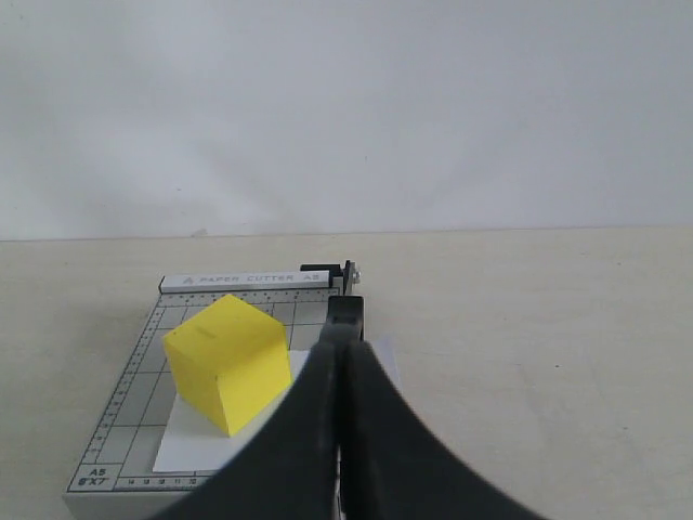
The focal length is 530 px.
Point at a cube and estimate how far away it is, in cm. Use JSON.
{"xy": [227, 362], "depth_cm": 35.2}
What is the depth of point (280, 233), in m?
0.662
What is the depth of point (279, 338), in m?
0.378
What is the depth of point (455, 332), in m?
0.499
